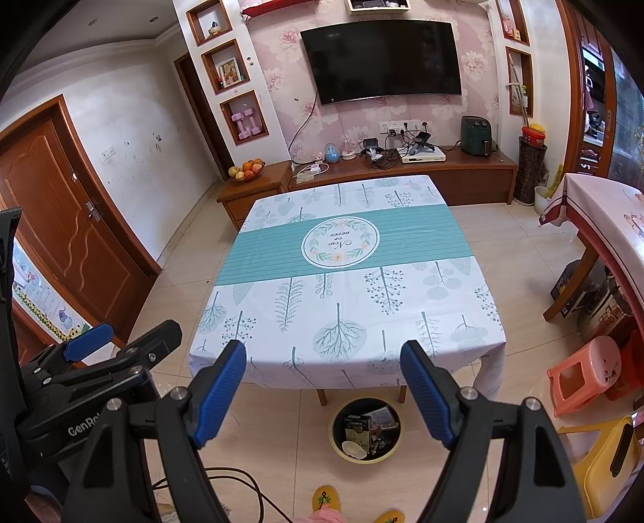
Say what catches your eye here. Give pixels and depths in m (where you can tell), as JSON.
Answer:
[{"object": "yellow stool", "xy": [600, 463]}, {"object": "orange stool", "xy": [586, 372]}, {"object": "table", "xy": [346, 306], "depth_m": 0.488}, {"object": "round bin", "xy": [365, 431], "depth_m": 0.726}]

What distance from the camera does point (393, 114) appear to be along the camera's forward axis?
59.77 inches

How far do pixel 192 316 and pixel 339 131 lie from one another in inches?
68.24

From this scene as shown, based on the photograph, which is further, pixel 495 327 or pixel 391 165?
pixel 391 165

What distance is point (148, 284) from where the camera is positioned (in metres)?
1.921

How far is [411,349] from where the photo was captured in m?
0.108

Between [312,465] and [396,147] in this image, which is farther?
[396,147]

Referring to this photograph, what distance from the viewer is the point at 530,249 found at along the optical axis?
121.6cm

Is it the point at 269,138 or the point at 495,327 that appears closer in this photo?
the point at 495,327

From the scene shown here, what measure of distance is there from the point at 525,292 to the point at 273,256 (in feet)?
4.422

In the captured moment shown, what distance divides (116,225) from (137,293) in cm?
67.6

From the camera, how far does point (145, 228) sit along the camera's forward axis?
192.6 cm

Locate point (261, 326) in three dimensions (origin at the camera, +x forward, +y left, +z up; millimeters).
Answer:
(501, 129, -104)

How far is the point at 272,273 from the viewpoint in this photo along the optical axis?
1.988 ft

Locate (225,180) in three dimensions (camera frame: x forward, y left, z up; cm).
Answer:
(322.2, 143.4, 142.1)

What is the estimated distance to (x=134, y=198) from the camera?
175.9cm

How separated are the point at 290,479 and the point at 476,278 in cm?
99.3

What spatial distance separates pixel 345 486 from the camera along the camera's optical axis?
69.6cm
